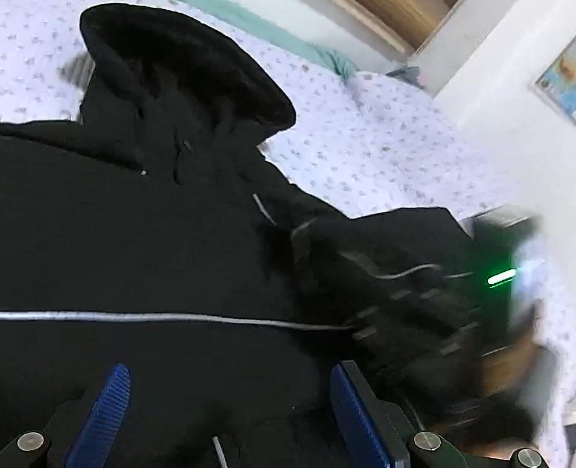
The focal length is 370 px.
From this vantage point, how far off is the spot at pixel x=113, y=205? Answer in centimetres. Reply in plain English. The distance from the camera to the spot at pixel x=113, y=205 is 21.8 cm.
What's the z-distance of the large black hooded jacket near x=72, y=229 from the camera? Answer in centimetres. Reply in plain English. The camera's distance to the large black hooded jacket near x=72, y=229 comes out to 18.8 cm.
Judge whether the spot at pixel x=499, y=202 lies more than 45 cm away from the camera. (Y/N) Y
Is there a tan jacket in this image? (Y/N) N
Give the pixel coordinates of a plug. I can't tell, because I don't see any plug.
